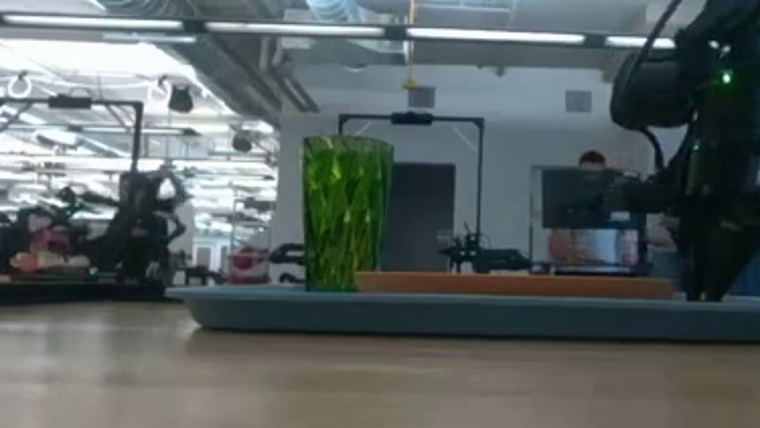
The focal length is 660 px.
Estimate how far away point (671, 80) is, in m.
0.574
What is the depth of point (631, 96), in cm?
59.7
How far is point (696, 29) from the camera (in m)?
0.549
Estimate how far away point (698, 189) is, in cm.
55.6
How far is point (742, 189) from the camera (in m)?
0.545
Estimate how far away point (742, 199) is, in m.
0.545
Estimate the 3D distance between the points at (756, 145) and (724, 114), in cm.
3.6
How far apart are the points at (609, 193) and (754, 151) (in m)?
0.122
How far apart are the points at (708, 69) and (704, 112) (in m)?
0.036
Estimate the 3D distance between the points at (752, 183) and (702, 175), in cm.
4.1
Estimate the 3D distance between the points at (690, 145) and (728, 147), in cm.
4.9
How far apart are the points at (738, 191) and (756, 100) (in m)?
0.076
